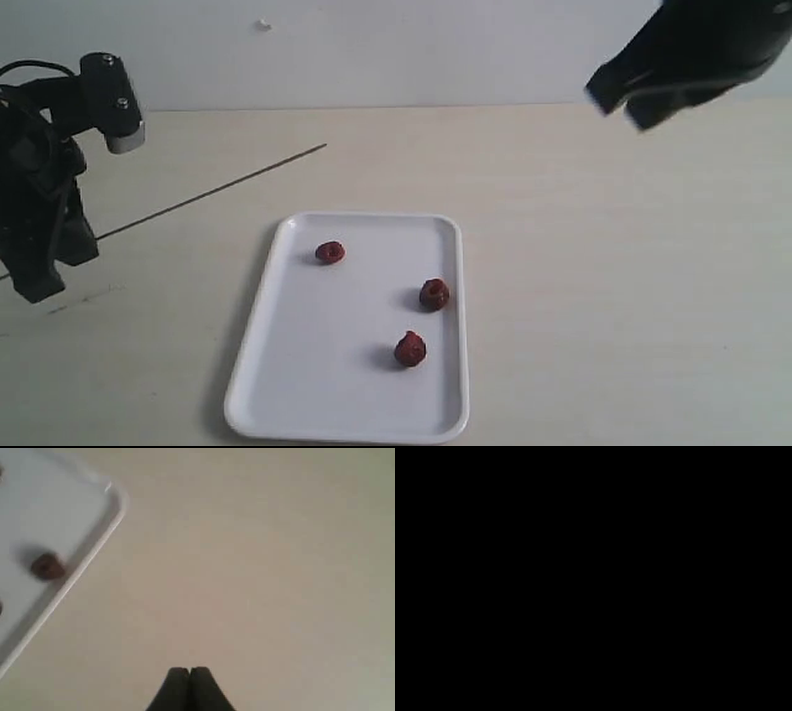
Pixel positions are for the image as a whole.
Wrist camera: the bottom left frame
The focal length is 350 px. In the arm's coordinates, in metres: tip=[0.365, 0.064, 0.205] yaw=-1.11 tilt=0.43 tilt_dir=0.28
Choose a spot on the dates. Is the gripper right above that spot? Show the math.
Dates: at (47, 566)
Spot straight below the gripper: (163, 644)
Offset right in the image ≈ -0.110 m
Offset up in the image ≈ 0.073 m
Image right, in the arm's axes = (cos(yaw), sin(yaw)) = (cos(-1.11), sin(-1.11)) = (0.445, -0.896)
Image up, in the arm's axes = (-sin(yaw), cos(yaw)) = (0.896, 0.445)
Move = offset right × image right + offset up × image up = -0.110 × (0.445, -0.896) + 0.073 × (0.896, 0.445) = (0.016, 0.131) m
Target = tip + move = (0.365, 0.064) + (0.016, 0.131) = (0.381, 0.195) m
Distance to move = √(0.016² + 0.131²) = 0.132 m
Lined up (within 0.02 m)? 0.132 ≥ 0.02, so no
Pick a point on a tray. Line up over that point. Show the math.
Tray: at (101, 529)
Spot straight below the gripper: (163, 644)
Offset right in the image ≈ -0.066 m
Offset up in the image ≈ 0.115 m
Image right, in the arm's axes = (cos(yaw), sin(yaw)) = (cos(-1.11), sin(-1.11)) = (0.445, -0.896)
Image up, in the arm's axes = (-sin(yaw), cos(yaw)) = (0.896, 0.445)
Move = offset right × image right + offset up × image up = -0.066 × (0.445, -0.896) + 0.115 × (0.896, 0.445) = (0.074, 0.110) m
Target = tip + move = (0.365, 0.064) + (0.074, 0.110) = (0.439, 0.174) m
Distance to move = √(0.074² + 0.110²) = 0.133 m
Lined up to begin with (within 0.02 m)? 0.133 ≥ 0.02, so no
